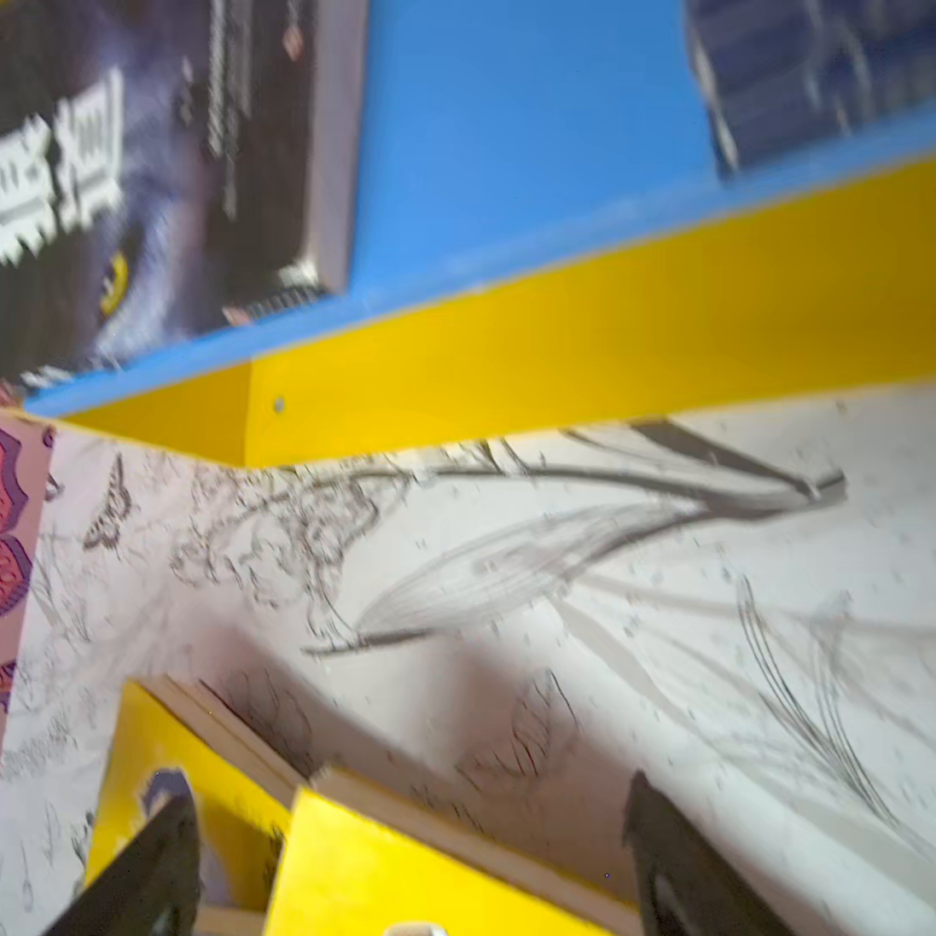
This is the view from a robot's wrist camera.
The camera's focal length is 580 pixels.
Question: To separate the dark book at <156, 125> from the gripper, is it good advice to move the dark book at <156, 125> toward the camera image's right?
Answer: no

Question: If a sensor reports each object's distance from the lens in meters, which reading would be lower, the yellow cartoon-boy book at <162, 762> or the dark book at <156, 125>?
Answer: the dark book

Question: In a camera coordinate system whose z axis points into the scene, would the yellow cartoon-boy book at <162, 762> sit at a higher z than the dark book at <156, 125>?
Answer: yes

